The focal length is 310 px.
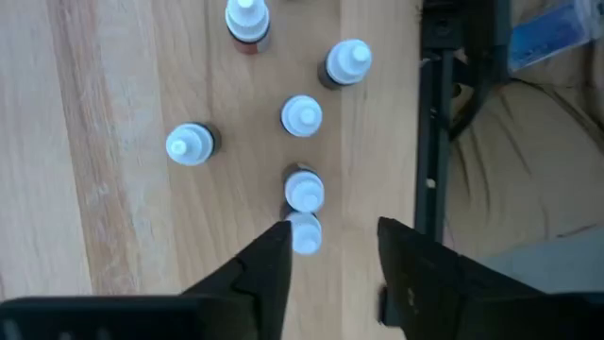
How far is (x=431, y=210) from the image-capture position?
17.6 cm

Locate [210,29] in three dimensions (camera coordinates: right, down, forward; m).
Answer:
(-0.045, -0.069, 0.145)

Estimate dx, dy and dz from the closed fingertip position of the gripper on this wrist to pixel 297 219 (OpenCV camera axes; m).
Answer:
(-0.013, 0.001, 0.022)

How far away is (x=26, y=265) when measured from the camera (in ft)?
0.499

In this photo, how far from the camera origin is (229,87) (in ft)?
0.494

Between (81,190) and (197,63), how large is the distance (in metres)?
0.085

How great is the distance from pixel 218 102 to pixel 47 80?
3.05 inches

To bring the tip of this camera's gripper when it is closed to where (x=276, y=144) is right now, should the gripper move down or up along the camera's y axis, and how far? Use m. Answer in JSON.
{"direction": "up", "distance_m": 0.034}

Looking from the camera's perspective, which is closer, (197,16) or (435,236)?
(197,16)

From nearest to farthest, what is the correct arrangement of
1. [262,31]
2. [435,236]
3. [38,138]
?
[262,31] → [38,138] → [435,236]

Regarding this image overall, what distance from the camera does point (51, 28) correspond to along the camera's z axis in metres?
0.137

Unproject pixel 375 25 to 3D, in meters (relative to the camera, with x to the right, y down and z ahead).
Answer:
(0.036, -0.075, 0.154)

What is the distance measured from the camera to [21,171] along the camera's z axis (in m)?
0.145

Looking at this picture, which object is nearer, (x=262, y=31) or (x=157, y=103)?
(x=262, y=31)

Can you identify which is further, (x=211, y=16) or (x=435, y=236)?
(x=435, y=236)

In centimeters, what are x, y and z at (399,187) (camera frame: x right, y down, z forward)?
(5.3, 0.8, 17.1)

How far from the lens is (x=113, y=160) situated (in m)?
0.149

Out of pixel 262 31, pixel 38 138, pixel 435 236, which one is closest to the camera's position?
pixel 262 31

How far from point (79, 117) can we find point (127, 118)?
0.072ft

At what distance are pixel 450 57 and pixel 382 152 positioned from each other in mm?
61

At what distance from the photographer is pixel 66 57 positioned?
139mm

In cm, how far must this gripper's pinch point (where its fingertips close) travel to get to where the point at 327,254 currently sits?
6.8

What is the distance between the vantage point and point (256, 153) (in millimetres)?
158

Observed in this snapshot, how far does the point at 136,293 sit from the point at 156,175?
6.5 centimetres

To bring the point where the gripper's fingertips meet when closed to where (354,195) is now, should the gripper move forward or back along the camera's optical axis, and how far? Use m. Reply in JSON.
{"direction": "forward", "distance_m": 0.059}

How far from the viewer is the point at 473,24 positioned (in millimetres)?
143

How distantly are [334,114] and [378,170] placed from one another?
1.54 inches
